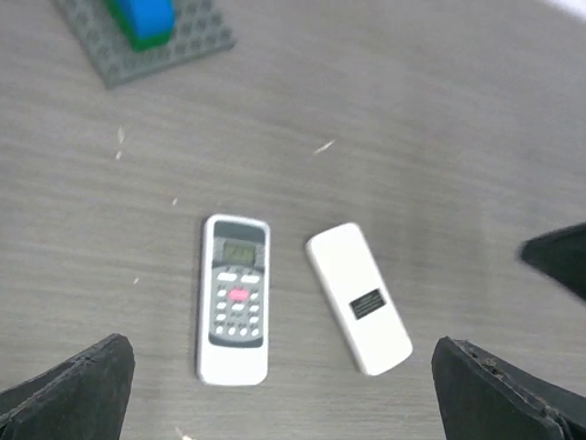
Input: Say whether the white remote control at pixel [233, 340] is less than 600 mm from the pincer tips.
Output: Yes.
